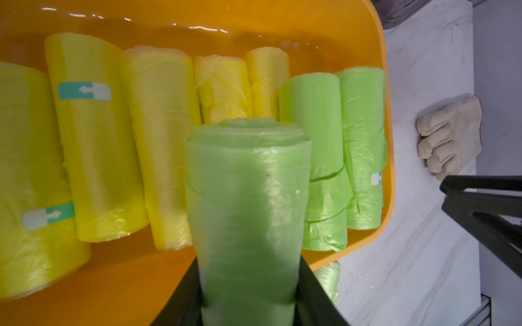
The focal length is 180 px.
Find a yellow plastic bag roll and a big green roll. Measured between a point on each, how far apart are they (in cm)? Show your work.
Yellow plastic bag roll: pixel (84, 59), depth ≈ 11.5 cm
Big green roll: pixel (310, 93), depth ≈ 13.2 cm
Gap across the image ≈ 14.9 cm
Depth gap = 13.2 - 11.5 = 1.7 cm
Distance = √(gap across the image² + depth gap²) = √(14.9² + 1.7²) = 15.0 cm
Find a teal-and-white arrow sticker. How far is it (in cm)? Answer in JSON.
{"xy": [71, 90], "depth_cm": 11.4}
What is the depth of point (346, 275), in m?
0.269
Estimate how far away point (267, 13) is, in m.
0.184
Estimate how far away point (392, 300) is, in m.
0.317
